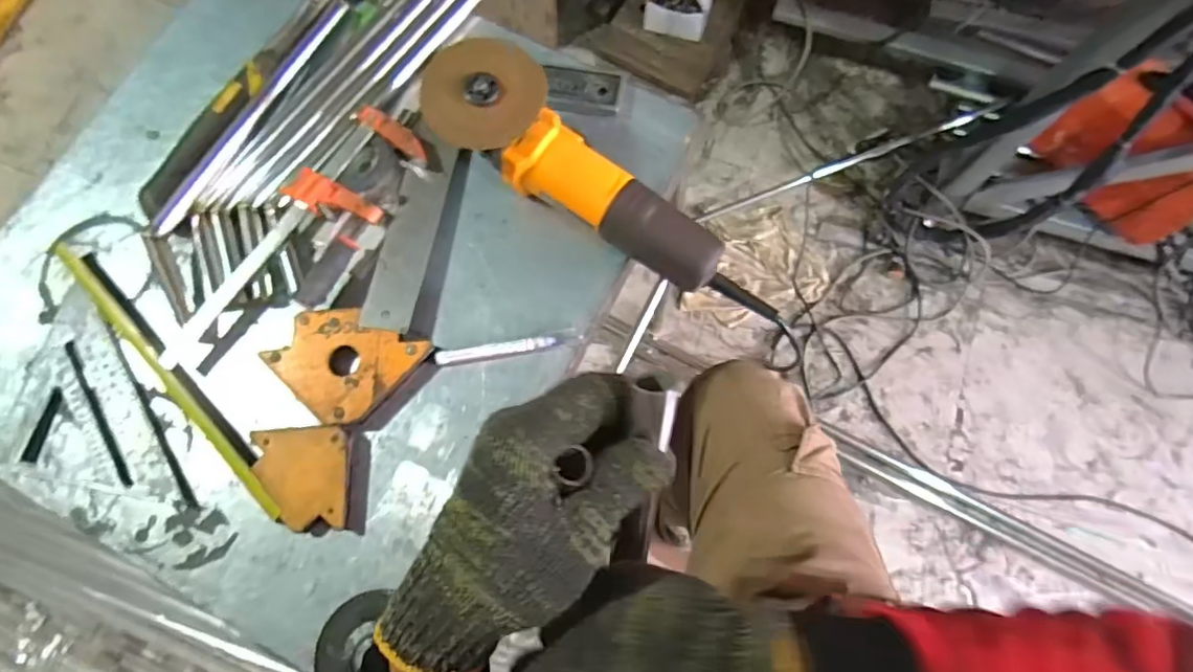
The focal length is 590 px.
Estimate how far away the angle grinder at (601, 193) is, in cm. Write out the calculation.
Opposite edges: (421, 81), (780, 319)
True size ≈ 36.7 cm
Size in pixels = sqrt((780 - 421)^2 + (319 - 81)^2) = 431 px
Distance = focal length * true size / size in pixels = 590 * 36.7 / 431 = 50.2 cm
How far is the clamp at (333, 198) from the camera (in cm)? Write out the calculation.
Opposite edges: (293, 178), (380, 224)
True size ≈ 9.0 cm
Size in pixels = sqrt((380 - 293)^2 + (224 - 178)^2) = 98 px
Distance = focal length * true size / size in pixels = 590 * 9.0 / 98 = 54.2 cm
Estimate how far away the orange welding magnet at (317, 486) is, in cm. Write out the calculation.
Opposite edges: (251, 469), (369, 469)
True size ≈ 9.9 cm
Size in pixels = 369 - 251 = 118 px
Distance = focal length * true size / size in pixels = 590 * 9.9 / 118 = 49.5 cm
